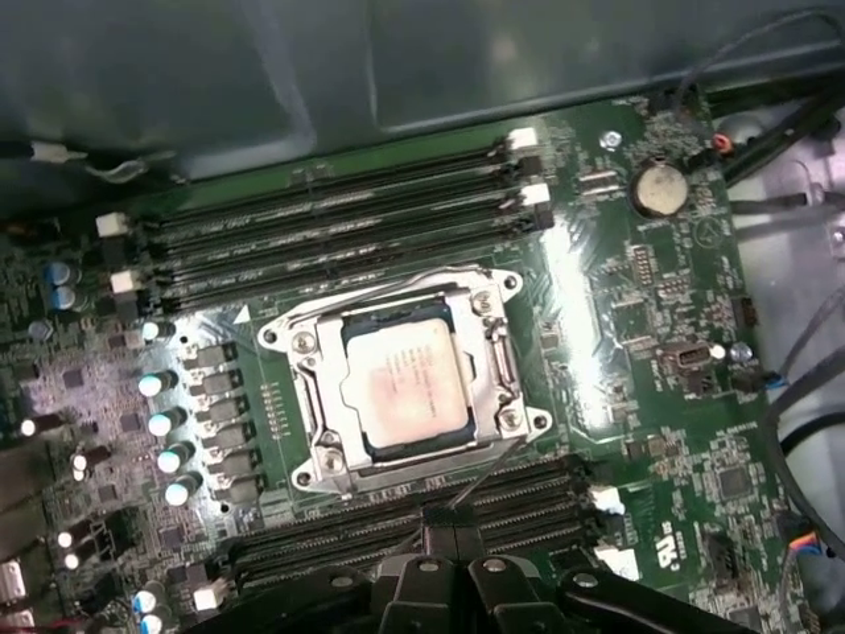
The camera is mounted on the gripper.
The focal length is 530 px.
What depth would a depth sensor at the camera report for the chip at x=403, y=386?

approximately 19.4 cm

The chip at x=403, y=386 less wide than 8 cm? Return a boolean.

true

